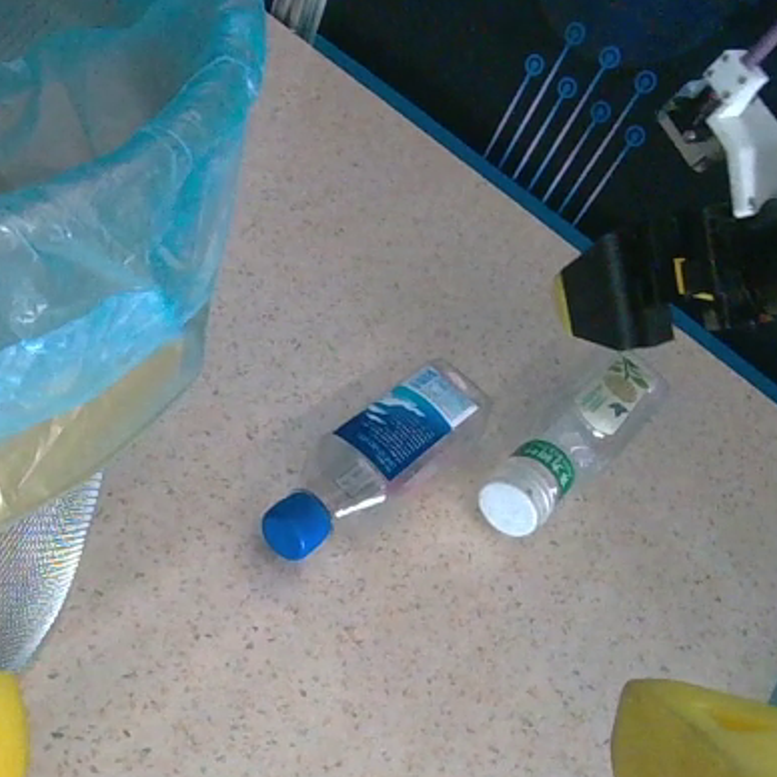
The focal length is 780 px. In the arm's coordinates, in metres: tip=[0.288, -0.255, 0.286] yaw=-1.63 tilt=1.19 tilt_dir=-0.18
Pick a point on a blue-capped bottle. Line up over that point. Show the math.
Blue-capped bottle: at (377, 451)
Going straight down, the gripper lands: below the image
Offset right in the image ≈ 0.095 m
Offset up in the image ≈ 0.223 m
Image right, in the arm's axes = (cos(yaw), sin(yaw)) = (cos(-1.63), sin(-1.63)) = (-0.059, -0.998)
Image up, in the arm's axes = (-sin(yaw), cos(yaw)) = (0.998, -0.059)
Move = offset right * image right + offset up * image up = 0.095 * (-0.059, -0.998) + 0.223 * (0.998, -0.059) = (0.217, -0.108) m
New position = tip + move = (0.288, -0.255) + (0.217, -0.108) = (0.505, -0.363) m
Distance to move = sqrt(0.217^2 + (-0.108)^2) = 0.242 m
Lined up before moving (within 0.02 m)? 0.242 >= 0.02, so no
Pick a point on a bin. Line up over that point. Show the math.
Bin: at (97, 325)
Going straight down, the gripper lands: below the image
Offset right in the image ≈ -0.038 m
Offset up in the image ≈ 0.068 m
Image right, in the arm's axes = (cos(yaw), sin(yaw)) = (cos(-1.63), sin(-1.63)) = (-0.059, -0.998)
Image up, in the arm's axes = (-sin(yaw), cos(yaw)) = (0.998, -0.059)
Move = offset right * image right + offset up * image up = -0.038 * (-0.059, -0.998) + 0.068 * (0.998, -0.059) = (0.070, 0.034) m
New position = tip + move = (0.288, -0.255) + (0.070, 0.034) = (0.358, -0.221) m
Distance to move = sqrt(0.070^2 + 0.034^2) = 0.078 m
Lined up before moving (within 0.02 m)? 0.078 >= 0.02, so no
